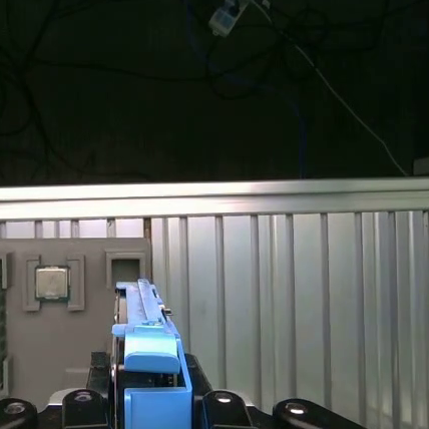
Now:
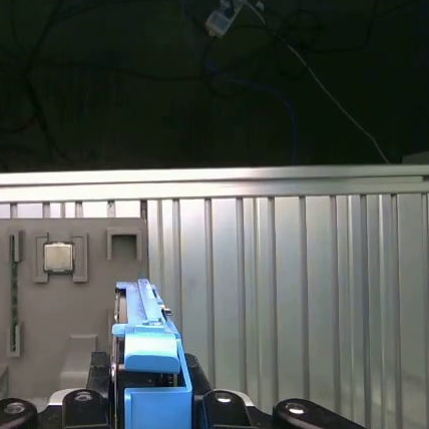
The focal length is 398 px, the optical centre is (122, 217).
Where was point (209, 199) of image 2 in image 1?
[221, 217]
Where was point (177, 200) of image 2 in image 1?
[185, 218]
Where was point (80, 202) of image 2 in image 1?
[76, 221]
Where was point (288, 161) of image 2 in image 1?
[295, 165]
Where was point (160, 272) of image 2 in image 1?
[166, 297]
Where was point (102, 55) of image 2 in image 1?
[102, 55]
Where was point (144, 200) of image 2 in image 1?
[148, 218]
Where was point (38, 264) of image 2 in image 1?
[29, 290]
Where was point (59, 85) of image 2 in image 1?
[57, 86]
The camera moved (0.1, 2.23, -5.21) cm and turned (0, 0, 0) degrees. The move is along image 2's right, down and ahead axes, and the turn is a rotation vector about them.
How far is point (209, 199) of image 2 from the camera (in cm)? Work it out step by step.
Same point in image 1: (221, 217)
Lens distortion: small
With the camera's turn undone = (221, 217) rotated by (0, 0, 0) degrees = (221, 217)
Disparity in y = 217 - 199 = 18 px
Pixels from centre = 217 - 217 = 0 px
Depth = (focal length * move down - pixels from centre * move ahead) / disparity = (398 * 2.23 - 0 * (-5.21)) / 18 = (887.54 - 0) / 18 = 887.54 / 18 = 49.3 cm
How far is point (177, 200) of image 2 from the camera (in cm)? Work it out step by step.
Same point in image 1: (185, 218)
Lens distortion: small
With the camera's turn undone = (185, 218) rotated by (0, 0, 0) degrees = (185, 218)
Disparity in y = 218 - 200 = 18 px
Pixels from centre = 218 - 217 = 1 px
Depth = (focal length * move down - pixels from centre * move ahead) / disparity = (398 * 2.23 - 1 * (-5.21)) / 18 = (887.54 - (-5.21)) / 18 = 892.75 / 18 = 49.6 cm
